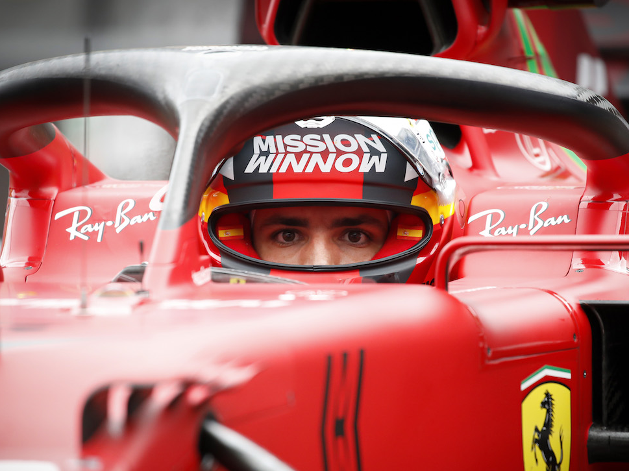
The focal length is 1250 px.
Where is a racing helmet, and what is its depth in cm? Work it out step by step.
Location: (336, 183)
Edges: (201, 204), (453, 189)
Apparent size = √((453 - 201)² + (204 - 189)²) = 252 px
Real size ≈ 26.0 cm
Distance from the camera = focal length × real size / apparent size = 1250 × 26.0 / 252 = 129.0 cm
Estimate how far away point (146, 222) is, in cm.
139.5
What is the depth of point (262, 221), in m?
1.34
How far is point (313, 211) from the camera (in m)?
1.30
